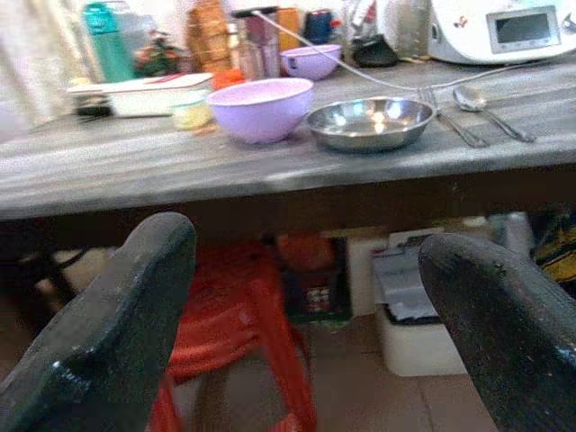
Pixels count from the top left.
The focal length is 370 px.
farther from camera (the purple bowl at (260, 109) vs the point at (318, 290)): The point at (318, 290)
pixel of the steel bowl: (372, 123)
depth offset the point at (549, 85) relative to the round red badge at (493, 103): No round red badge in view
